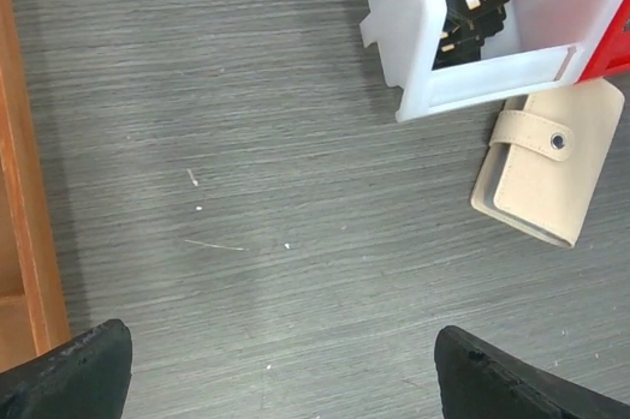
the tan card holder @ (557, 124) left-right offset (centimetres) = right: 17
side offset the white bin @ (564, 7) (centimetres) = right: 16
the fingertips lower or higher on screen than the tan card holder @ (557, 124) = lower
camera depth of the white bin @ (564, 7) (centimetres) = 29
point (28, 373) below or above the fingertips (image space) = below
